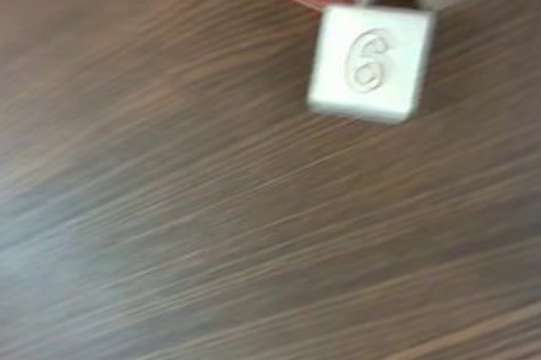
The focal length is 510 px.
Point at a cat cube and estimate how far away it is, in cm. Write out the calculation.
Position in the image: (373, 42)
Endpoints: (362, 116), (379, 9)
Apparent span = √((379 − 362)² + (116 − 9)²) = 108 px
Actual span ≈ 3.1 cm
Distance from the camera = focal length × actual span ÷ apparent span = 510 × 3.1 ÷ 108 = 14.6 cm
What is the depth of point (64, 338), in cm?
21.7
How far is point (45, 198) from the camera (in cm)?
21.3
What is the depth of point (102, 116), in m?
0.203
